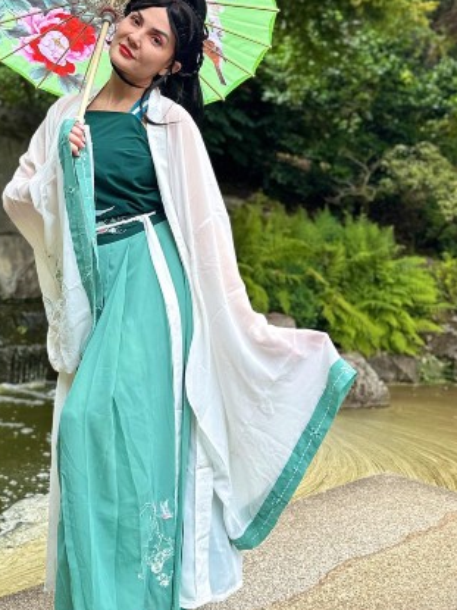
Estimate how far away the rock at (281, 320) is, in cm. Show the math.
Endpoints: (265, 317), (296, 322)
Real size ≈ 26.7 cm
Size in the image = √((296 − 265)² + (322 − 317)²) = 31 px
Focal length ≈ 900 px
Depth = focal length × real size ÷ size in the image = 900 × 26.7 ÷ 31 = 775.2 cm
